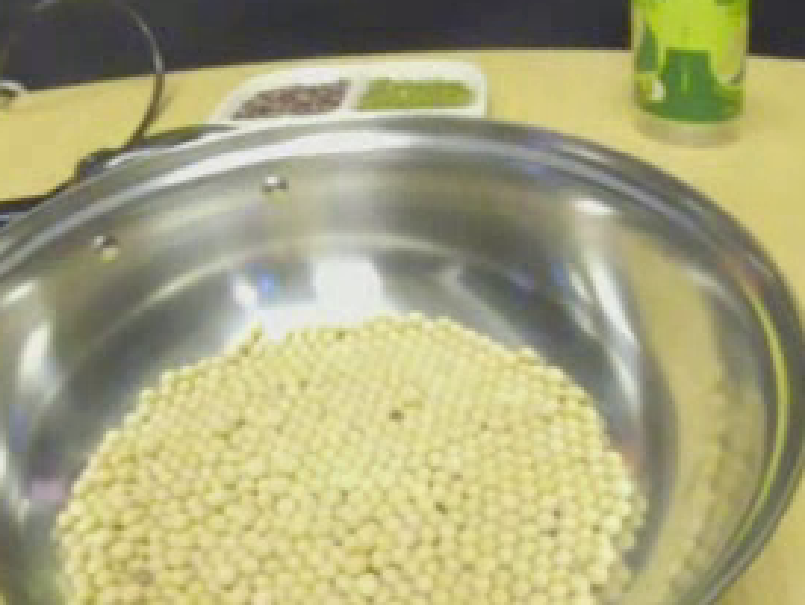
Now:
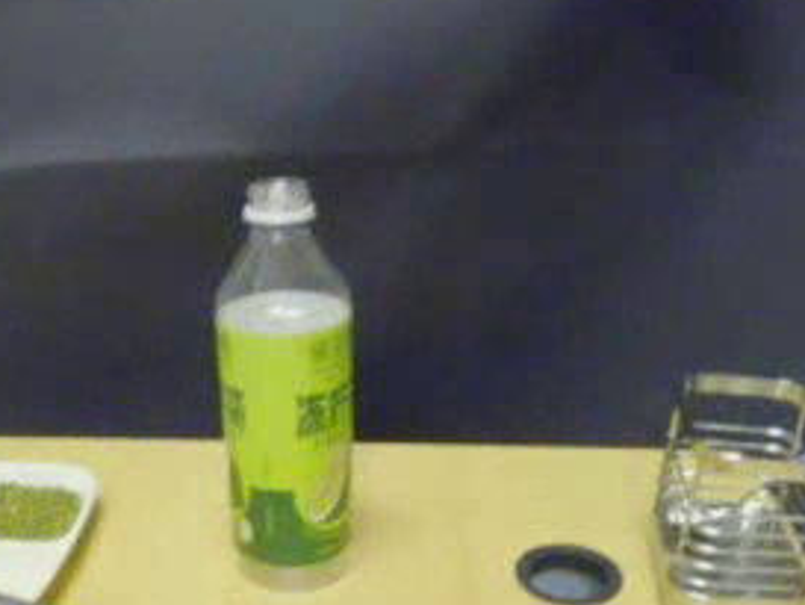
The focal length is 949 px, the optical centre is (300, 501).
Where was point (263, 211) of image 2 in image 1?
out of view
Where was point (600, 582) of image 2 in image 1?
out of view
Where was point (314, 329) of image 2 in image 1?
out of view
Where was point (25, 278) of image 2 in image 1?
out of view
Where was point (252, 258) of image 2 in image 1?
out of view
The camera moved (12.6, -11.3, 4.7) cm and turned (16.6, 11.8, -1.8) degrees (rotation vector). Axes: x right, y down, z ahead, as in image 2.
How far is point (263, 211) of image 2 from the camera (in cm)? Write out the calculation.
Match in image 1: out of view, so can't triangulate
Estimated depth: about 40.1 cm
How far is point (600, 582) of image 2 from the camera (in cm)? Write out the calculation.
Match in image 1: out of view, so can't triangulate
Estimated depth: about 47.6 cm
